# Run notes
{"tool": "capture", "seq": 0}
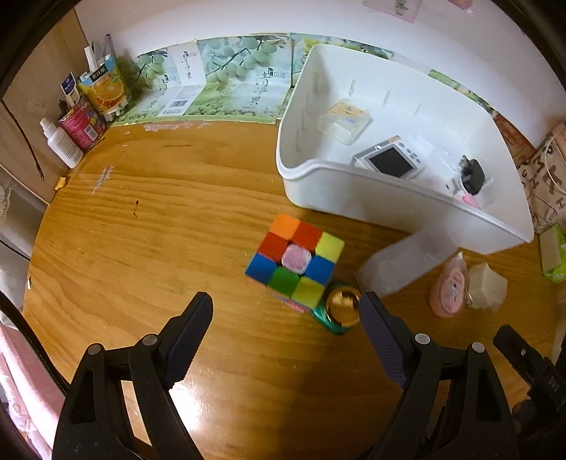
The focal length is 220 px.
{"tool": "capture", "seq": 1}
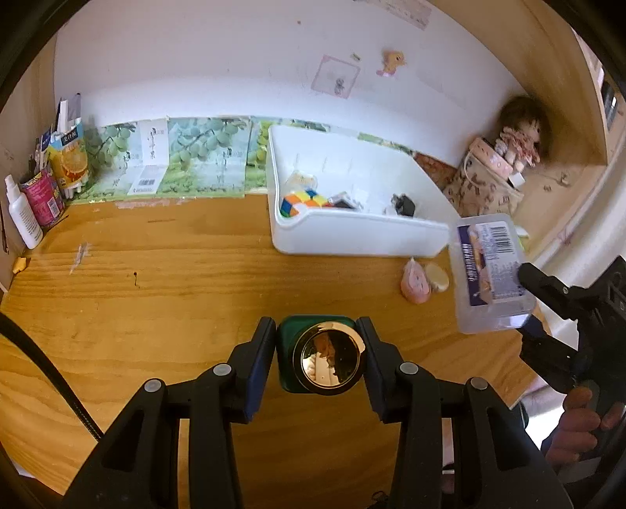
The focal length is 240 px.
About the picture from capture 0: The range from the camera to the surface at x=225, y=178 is 233 mm.
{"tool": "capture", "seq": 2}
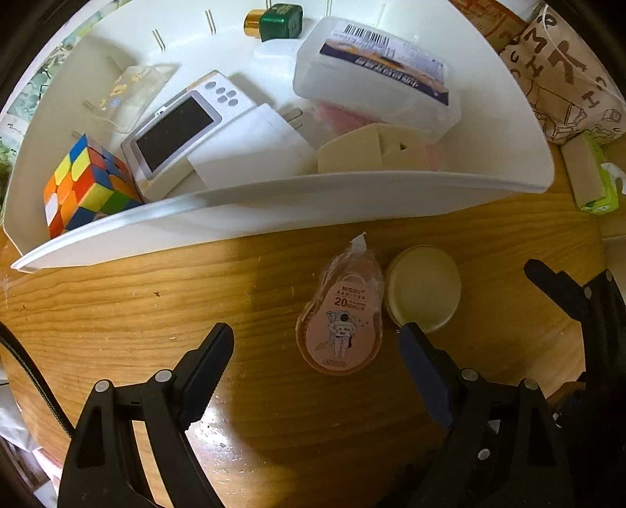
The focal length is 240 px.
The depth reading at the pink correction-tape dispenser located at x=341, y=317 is 118 mm.
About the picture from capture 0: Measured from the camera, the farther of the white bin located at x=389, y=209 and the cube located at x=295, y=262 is the white bin.
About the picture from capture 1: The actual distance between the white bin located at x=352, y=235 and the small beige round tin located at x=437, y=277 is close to 167 mm.
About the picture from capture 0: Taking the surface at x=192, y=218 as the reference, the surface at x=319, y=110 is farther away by 54 mm.
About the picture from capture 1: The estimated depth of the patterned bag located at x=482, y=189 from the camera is 453 mm.
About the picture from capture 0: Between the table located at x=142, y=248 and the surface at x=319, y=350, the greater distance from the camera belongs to the table located at x=142, y=248.
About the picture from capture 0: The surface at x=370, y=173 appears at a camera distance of 135 mm.
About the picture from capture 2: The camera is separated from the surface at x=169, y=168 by 111 mm.
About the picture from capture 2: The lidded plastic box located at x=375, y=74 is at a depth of 82 mm.
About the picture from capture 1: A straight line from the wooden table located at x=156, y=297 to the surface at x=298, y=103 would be 370 mm long.
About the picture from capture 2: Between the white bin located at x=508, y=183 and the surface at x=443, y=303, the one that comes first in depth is the white bin located at x=508, y=183.
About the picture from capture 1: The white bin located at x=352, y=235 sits 298 mm from the camera.
